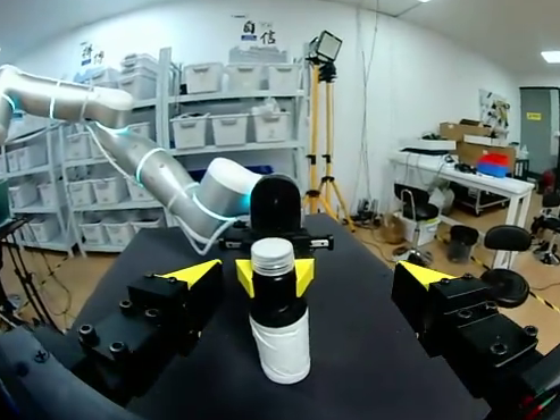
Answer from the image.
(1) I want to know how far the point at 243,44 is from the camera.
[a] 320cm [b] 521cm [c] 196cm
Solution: c
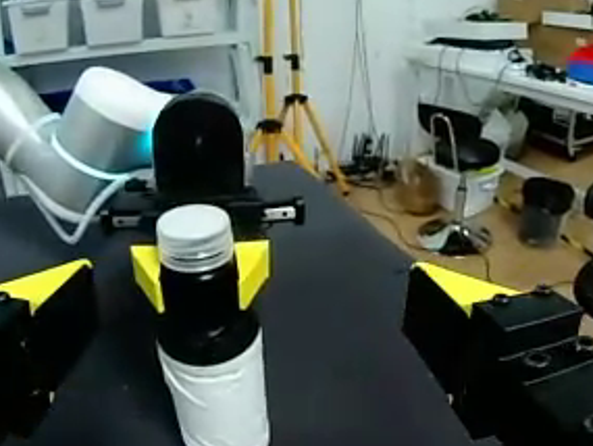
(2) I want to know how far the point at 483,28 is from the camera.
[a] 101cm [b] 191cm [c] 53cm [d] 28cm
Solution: b
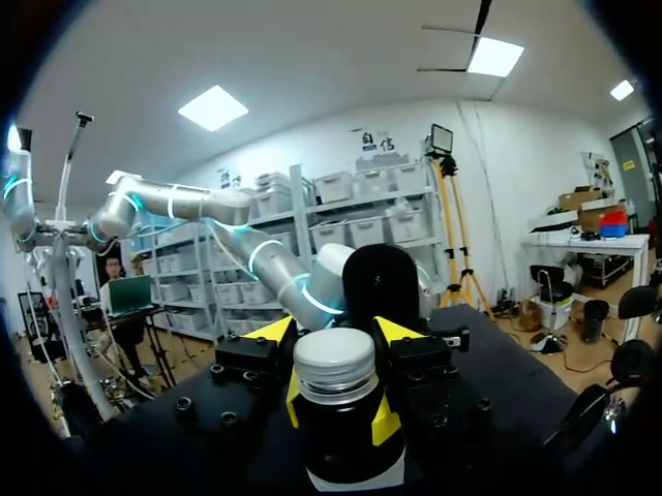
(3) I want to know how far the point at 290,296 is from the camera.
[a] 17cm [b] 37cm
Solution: b
